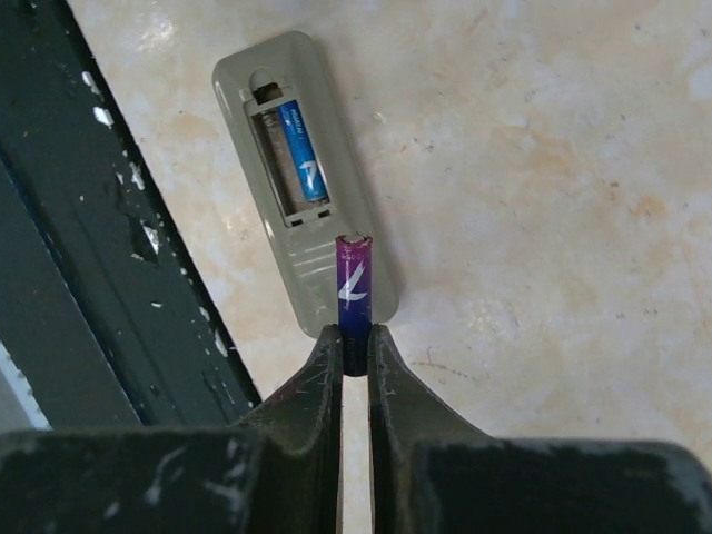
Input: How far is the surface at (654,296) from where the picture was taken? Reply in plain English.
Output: 21.4cm or so.
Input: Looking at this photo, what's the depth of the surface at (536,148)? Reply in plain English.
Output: It's roughly 20.9cm from the lens.
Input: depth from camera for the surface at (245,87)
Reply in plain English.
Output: The camera is 20.2cm from the surface at (245,87).
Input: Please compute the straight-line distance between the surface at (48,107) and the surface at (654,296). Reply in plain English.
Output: Looks like 30.3cm.
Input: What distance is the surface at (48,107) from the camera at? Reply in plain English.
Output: The camera is 24.0cm from the surface at (48,107).
